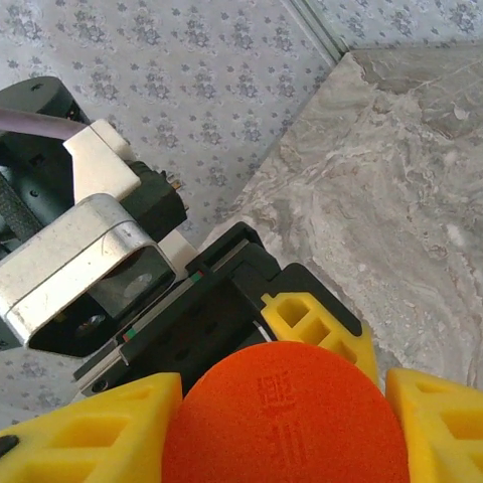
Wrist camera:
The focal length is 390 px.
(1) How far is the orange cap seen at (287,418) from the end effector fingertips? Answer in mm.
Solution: 18
